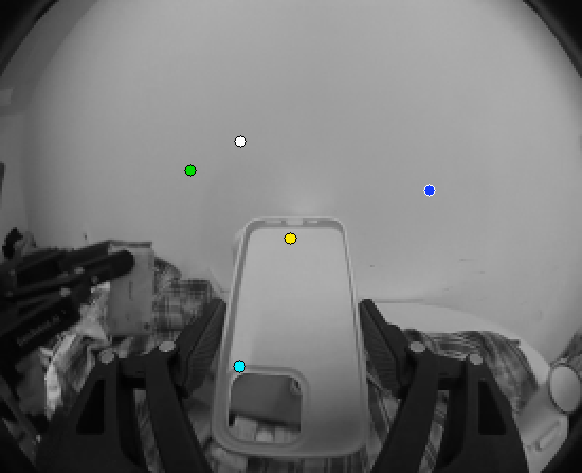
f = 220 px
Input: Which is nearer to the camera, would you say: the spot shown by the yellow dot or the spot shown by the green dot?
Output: The spot shown by the yellow dot
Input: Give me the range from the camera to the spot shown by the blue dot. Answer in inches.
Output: Roughly 15.7 in
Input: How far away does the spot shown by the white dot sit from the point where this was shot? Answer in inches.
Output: Roughly 17.5 in
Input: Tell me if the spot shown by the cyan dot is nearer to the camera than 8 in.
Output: Yes
